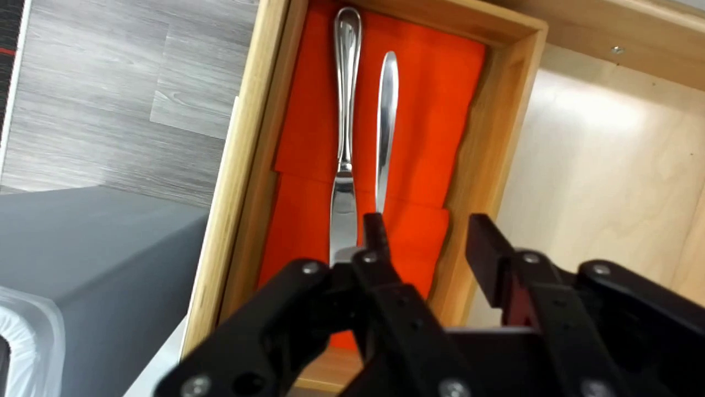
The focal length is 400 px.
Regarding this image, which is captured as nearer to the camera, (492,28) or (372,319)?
(372,319)

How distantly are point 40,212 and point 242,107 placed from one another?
0.576m

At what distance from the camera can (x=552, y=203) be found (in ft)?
1.074

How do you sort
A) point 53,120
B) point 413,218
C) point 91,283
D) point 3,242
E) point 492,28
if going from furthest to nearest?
point 53,120
point 3,242
point 91,283
point 413,218
point 492,28

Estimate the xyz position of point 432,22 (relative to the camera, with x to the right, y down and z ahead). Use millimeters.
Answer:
(52, -119, 271)

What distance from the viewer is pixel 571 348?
8.0 centimetres

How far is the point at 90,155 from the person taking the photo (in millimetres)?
953

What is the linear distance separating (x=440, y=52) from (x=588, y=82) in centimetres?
12.9

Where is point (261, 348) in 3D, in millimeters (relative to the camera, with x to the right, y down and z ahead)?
(-20, 32, 87)

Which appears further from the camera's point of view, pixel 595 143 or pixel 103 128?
pixel 103 128

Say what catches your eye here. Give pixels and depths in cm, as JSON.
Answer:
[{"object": "silver knife", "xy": [345, 110], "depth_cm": 28.2}, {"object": "drawer", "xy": [601, 166], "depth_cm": 32.8}]

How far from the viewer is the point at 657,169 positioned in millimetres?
333

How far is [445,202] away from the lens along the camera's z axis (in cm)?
30.4

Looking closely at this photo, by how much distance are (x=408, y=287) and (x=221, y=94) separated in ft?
3.156

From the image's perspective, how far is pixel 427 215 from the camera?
301mm

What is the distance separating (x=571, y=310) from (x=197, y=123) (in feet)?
3.265

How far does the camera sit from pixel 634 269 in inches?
13.43

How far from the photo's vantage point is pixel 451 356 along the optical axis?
7.6cm
